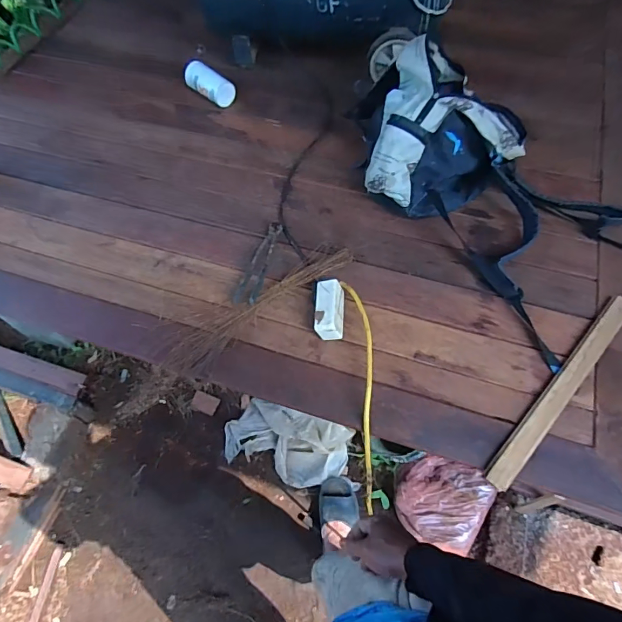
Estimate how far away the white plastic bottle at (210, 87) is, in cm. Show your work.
Edge pixels: (185, 68), (234, 101)
Physical size ≈ 15.8 cm
Size in pixels = √((234 − 185)² + (101 − 68)²) = 59 px
Focal length ≈ 420 px
Distance from the camera = focal length × physical size / size in pixels = 420 × 15.8 / 59 = 112.5 cm
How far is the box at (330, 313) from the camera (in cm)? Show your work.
Edge pixels: (330, 279), (328, 340)
Physical size ≈ 11.8 cm
Size in pixels = √((330 − 328)² + (340 − 279)²) = 61 px
Distance from the camera = focal length × physical size / size in pixels = 420 × 11.8 / 61 = 81.2 cm
